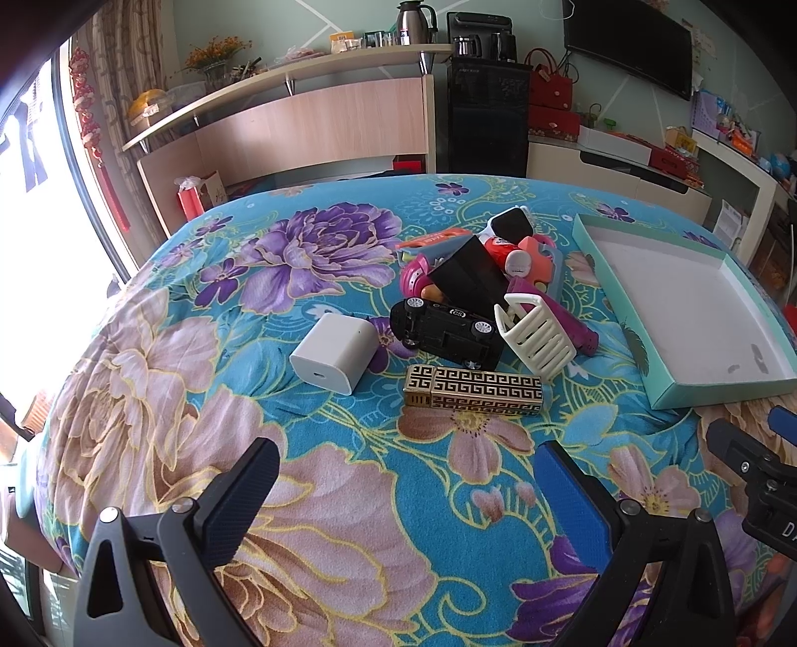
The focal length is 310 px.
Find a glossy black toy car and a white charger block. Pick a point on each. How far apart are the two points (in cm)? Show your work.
Glossy black toy car: pixel (458, 335), depth ≈ 17.7 cm
White charger block: pixel (336, 351), depth ≈ 17.2 cm
Offset in the image plane ≈ 7.1 cm
Depth offset = 17.7 − 17.2 = 0.5 cm
Straight-line distance = √(offset in the image plane² + depth offset²) = √(7.1² + 0.5²) = 7.1 cm
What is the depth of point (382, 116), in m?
1.074
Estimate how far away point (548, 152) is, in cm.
102.0
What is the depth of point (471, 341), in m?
0.173
